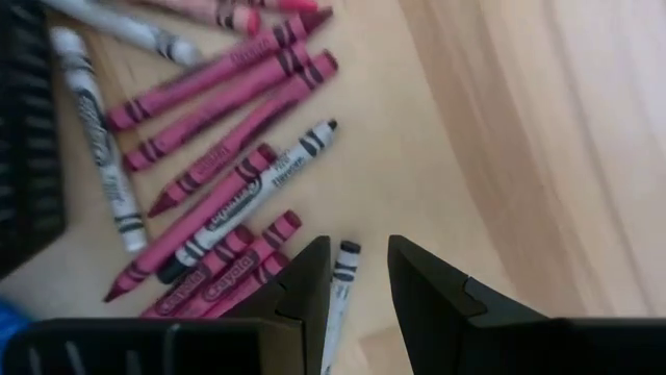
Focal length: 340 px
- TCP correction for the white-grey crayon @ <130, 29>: 8.3 cm left, 6.8 cm up
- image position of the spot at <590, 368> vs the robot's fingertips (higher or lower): lower
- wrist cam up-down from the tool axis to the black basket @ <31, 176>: 2.1 cm up
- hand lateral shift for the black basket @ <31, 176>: 11.1 cm left
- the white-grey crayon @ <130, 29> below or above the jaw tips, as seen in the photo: above
